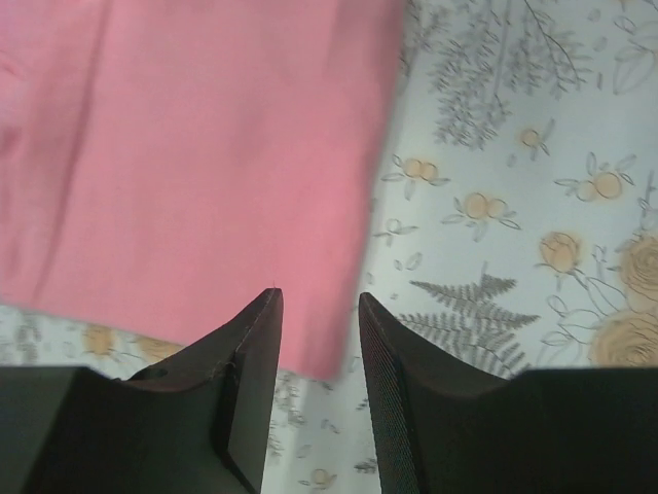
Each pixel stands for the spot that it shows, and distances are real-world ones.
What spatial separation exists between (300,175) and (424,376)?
5.87 inches

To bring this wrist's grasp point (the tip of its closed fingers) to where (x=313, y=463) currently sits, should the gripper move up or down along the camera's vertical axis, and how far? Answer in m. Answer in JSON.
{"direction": "down", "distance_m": 0.089}

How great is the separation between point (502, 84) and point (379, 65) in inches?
2.50

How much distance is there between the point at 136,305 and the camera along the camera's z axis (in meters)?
0.223

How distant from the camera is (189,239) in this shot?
21.1 cm

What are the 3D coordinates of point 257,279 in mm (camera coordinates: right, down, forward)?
(-32, 14, 203)

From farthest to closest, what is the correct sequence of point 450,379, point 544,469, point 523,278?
point 523,278
point 450,379
point 544,469

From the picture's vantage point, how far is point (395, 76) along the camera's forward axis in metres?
0.214

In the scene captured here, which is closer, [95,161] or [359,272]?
[359,272]

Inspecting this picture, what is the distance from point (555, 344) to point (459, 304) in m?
0.047

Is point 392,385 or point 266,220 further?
point 266,220

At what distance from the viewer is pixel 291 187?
0.671ft

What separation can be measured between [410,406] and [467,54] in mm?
205

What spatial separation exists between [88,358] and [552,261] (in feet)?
0.835

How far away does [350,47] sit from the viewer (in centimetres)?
21.8

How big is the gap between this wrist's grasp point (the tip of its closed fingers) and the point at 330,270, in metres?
0.056

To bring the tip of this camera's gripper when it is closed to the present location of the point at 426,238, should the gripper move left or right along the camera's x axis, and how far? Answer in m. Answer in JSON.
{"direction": "right", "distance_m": 0.054}

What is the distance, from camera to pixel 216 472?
6.7 centimetres

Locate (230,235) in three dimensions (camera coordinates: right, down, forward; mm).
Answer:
(-46, -8, 206)

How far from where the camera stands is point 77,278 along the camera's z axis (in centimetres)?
23.4

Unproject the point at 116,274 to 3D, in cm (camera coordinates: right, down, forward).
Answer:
(-11.6, 1.3, 22.8)

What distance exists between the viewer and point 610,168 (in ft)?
0.624

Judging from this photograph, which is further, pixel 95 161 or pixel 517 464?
pixel 95 161

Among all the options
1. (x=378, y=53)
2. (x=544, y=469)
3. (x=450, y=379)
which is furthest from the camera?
(x=378, y=53)

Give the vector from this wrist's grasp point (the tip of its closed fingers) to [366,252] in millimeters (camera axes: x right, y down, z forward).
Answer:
(25, -17, 58)

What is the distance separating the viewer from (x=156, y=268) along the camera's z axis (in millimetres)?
217

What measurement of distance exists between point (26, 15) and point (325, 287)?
9.88 inches
